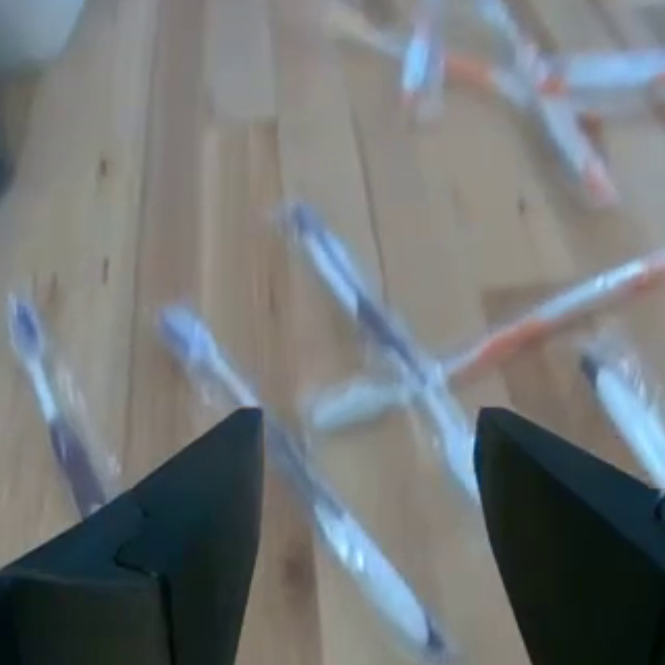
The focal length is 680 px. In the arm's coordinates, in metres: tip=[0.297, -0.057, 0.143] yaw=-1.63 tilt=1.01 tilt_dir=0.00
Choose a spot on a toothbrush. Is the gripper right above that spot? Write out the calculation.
Toothbrush: pixel (188, 341)
Where the gripper would land: (398, 647)
Gap right in the picture ~ -0.085 m
Gap up in the picture ~ 0.125 m
Picture right, in the arm's axes = (cos(yaw), sin(yaw)) = (cos(-1.63), sin(-1.63)) = (-0.059, -0.998)
Picture up, in the arm's axes = (-sin(yaw), cos(yaw)) = (0.998, -0.059)
Move = gap right * picture right + gap up * picture up = -0.085 * (-0.059, -0.998) + 0.125 * (0.998, -0.059) = (0.130, 0.077) m
Target = tip + move = (0.297, -0.057) + (0.130, 0.077) = (0.427, 0.020) m
Distance to move = sqrt(0.130**2 + 0.077**2) = 0.151 m
Lined up (within 0.02 m)? 0.151 >= 0.02, so no
